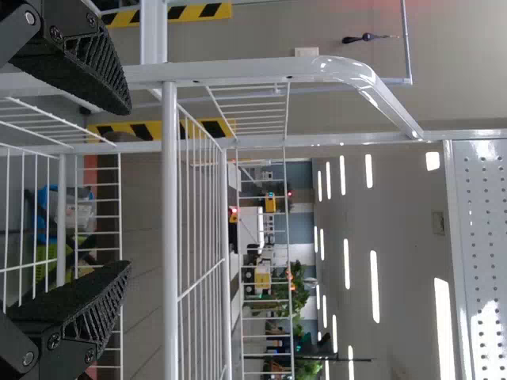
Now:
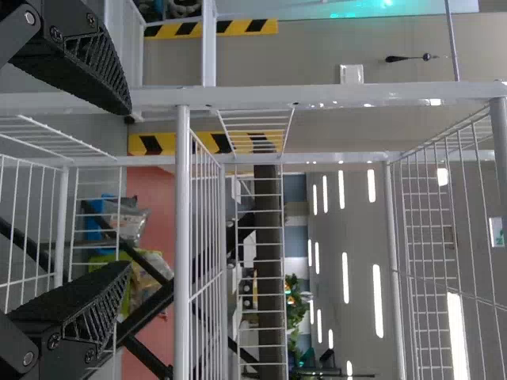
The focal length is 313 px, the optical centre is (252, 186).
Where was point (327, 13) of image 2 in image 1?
out of view
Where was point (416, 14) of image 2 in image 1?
out of view
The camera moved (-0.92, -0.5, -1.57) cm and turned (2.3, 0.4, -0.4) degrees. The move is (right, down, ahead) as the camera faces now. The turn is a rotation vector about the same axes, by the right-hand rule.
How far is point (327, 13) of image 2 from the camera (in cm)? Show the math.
Match in image 1: out of view, so can't triangulate
Depth by eye ≈ 164.3 cm
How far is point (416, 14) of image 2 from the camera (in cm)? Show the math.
Match in image 1: out of view, so can't triangulate
Depth by eye ≈ 160.9 cm
